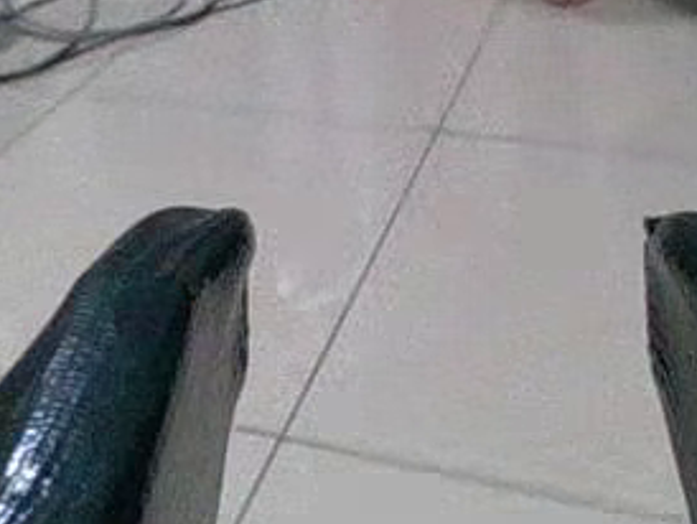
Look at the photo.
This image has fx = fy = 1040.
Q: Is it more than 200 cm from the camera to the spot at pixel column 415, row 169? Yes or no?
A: No
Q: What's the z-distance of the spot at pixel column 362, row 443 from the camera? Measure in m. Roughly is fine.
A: 0.92 m
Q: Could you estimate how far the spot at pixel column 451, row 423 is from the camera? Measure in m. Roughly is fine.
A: 0.93 m
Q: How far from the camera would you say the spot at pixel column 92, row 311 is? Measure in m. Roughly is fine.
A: 0.08 m
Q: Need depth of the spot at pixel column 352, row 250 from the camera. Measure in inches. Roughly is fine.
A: 44 in
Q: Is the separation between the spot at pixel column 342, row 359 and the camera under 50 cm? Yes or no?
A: No
